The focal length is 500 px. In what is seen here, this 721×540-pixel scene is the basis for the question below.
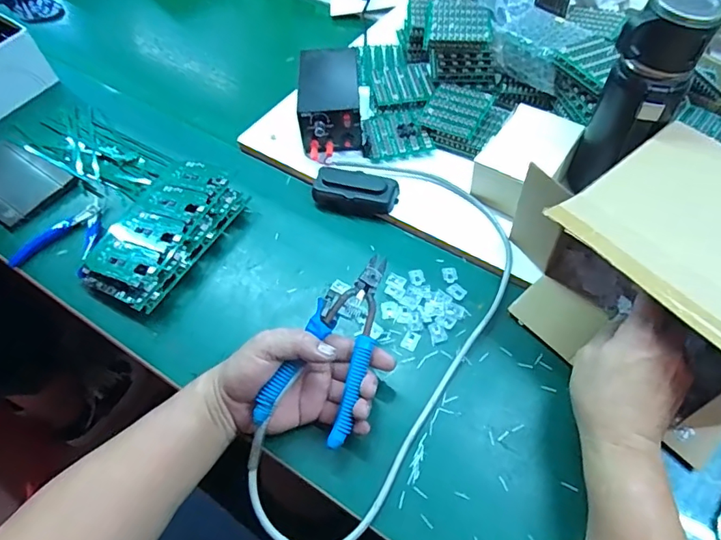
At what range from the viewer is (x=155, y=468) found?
0.41 m

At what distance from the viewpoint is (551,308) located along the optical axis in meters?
0.53

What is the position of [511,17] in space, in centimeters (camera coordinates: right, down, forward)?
(21.1, -35.2, 68.4)

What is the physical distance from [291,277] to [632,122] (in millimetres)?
406

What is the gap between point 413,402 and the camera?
500 millimetres

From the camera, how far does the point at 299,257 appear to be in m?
0.61

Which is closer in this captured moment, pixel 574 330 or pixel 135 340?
pixel 574 330

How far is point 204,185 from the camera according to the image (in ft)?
2.09

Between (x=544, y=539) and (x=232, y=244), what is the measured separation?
462 millimetres

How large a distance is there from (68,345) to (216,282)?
73.8 cm

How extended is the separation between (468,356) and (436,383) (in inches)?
1.76

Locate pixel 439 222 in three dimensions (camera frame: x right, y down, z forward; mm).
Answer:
(100, -60, 620)

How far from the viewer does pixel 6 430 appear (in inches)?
43.28

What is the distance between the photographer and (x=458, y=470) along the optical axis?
18.05 inches

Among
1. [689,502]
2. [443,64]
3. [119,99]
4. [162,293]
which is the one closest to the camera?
[689,502]

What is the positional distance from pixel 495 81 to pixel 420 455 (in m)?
0.54

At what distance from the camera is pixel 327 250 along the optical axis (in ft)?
2.01

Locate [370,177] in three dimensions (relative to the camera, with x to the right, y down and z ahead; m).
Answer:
(0.013, -0.118, 0.630)

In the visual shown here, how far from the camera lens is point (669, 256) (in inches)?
16.80

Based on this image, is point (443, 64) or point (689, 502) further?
point (443, 64)

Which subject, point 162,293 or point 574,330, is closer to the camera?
point 574,330

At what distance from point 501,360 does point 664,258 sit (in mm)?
181

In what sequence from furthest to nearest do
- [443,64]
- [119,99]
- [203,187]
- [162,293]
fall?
1. [119,99]
2. [443,64]
3. [203,187]
4. [162,293]
